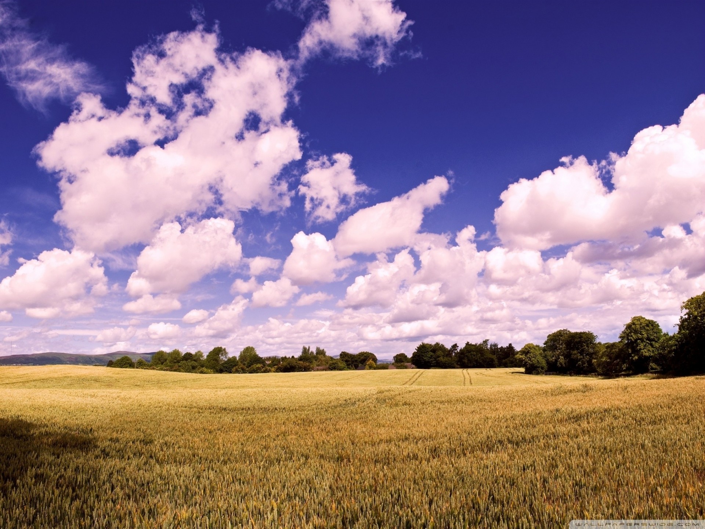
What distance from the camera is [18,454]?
7.25 meters

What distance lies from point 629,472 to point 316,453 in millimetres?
5567

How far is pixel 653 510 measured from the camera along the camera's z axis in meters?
4.25

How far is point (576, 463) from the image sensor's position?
246 inches

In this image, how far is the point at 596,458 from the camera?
6.52 meters

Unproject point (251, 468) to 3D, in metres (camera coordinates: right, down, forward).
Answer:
(-1.83, 3.69, 6.65)

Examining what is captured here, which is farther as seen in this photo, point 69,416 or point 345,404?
point 345,404

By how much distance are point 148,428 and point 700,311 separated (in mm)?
65809

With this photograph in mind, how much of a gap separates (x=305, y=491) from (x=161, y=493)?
2.15 meters

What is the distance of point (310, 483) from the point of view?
5.72 metres

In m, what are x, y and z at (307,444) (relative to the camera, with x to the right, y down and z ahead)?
(-1.06, 4.30, 8.77)

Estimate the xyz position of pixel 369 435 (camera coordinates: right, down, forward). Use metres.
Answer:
(0.45, 4.53, 9.72)

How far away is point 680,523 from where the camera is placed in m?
3.88

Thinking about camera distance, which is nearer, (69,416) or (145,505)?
(145,505)

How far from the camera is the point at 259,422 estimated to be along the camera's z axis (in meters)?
12.9

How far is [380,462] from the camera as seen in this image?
7.04 m

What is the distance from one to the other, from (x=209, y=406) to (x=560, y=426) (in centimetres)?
1585

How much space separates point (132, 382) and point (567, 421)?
55665mm

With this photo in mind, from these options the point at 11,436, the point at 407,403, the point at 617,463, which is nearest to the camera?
the point at 617,463

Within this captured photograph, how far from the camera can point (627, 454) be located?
6.65 meters

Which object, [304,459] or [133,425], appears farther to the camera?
[133,425]

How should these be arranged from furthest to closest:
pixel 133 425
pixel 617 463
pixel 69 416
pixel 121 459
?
1. pixel 69 416
2. pixel 133 425
3. pixel 121 459
4. pixel 617 463

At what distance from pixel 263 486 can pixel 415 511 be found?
241 cm
